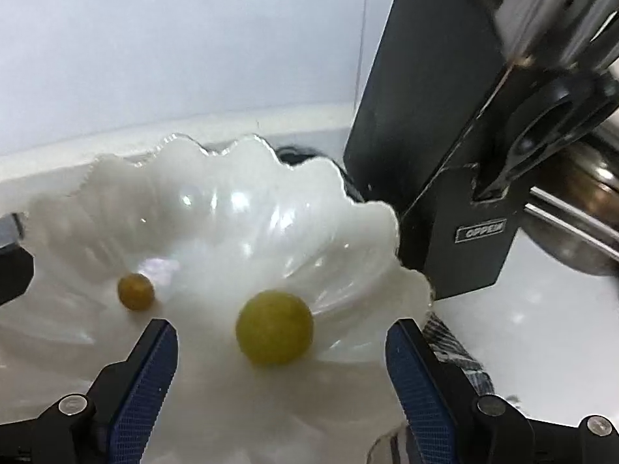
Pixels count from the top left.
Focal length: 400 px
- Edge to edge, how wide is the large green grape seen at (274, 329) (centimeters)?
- Probably around 4.8cm.
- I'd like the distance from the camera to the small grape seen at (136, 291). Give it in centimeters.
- 26.6cm from the camera.
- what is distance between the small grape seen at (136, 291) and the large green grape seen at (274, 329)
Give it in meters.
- It comes to 0.107m.
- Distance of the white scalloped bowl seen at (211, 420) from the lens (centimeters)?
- The camera is 22.1cm from the white scalloped bowl seen at (211, 420).
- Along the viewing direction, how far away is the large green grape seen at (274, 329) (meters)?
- Its depth is about 0.226m.
